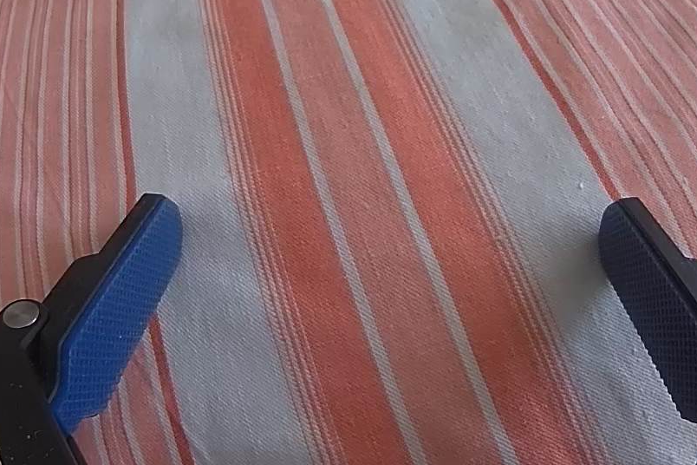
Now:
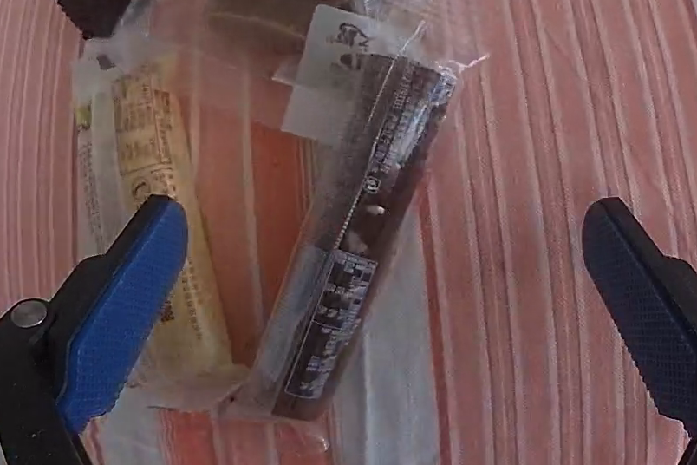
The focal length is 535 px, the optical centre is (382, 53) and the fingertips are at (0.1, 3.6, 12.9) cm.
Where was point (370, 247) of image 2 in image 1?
out of view
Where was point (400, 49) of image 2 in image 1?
out of view
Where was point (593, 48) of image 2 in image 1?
[32, 95]
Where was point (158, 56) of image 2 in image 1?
out of view
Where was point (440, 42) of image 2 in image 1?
out of view
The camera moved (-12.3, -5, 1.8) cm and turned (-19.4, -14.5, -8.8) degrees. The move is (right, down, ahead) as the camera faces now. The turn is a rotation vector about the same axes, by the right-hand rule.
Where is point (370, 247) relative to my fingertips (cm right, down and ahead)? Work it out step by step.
In image 1: out of view, so can't triangulate
Depth by eye ≈ 11.4 cm
Right of the camera ≈ -0.3 cm
Down from the camera ≈ 4.3 cm
Offset = (right, down, depth) - fingertips = (-0.3, 4.3, 11.4) - (0.1, 3.6, 12.9) = (-0.4, 0.7, -1.5) cm
Between the fingers? yes
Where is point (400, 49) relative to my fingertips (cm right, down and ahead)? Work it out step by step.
In image 1: out of view, so can't triangulate
Depth by eye ≈ 13.5 cm
Right of the camera = (x - centre x) · depth / focal length = (400 - 382) · 13.5 / 535 = 0.5 cm
Down from the camera = (y - centre y) · depth / focal length = (49 - 53) · 13.5 / 535 = -0.1 cm
Offset = (right, down, depth) - fingertips = (0.5, -0.1, 13.5) - (0.1, 3.6, 12.9) = (0.4, -3.7, 0.6) cm
Between the fingers? no
